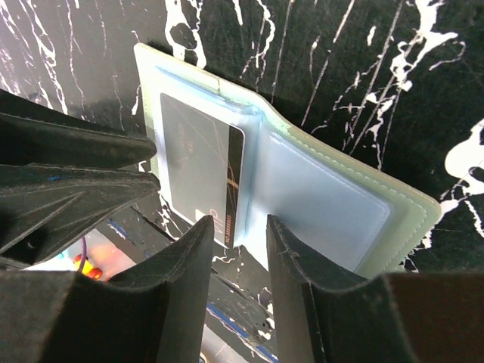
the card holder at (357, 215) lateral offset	Right: 45 millimeters.
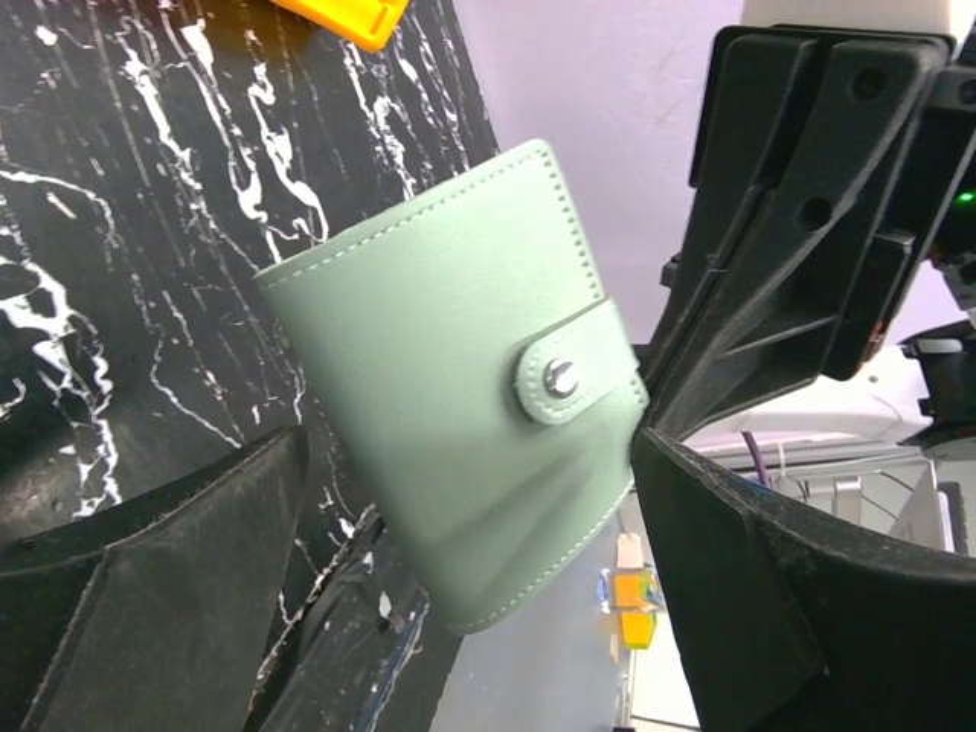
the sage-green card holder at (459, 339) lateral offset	Left: 2 millimeters.
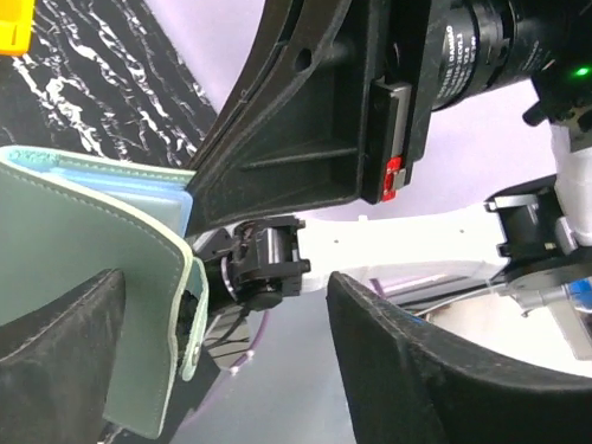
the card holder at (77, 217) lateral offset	Left: 47 millimeters.
